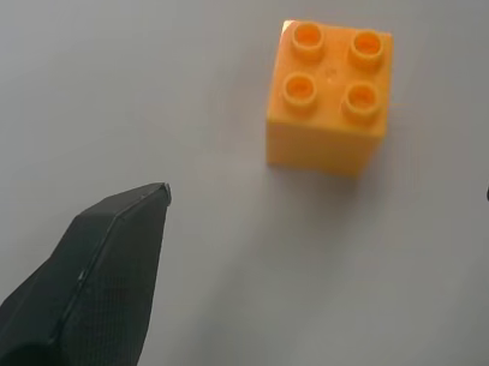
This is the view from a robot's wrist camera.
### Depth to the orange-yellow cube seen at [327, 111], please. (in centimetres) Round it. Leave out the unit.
12

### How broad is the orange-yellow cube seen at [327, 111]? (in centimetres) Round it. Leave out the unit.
3

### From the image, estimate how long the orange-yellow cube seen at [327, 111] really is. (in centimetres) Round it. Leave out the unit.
4

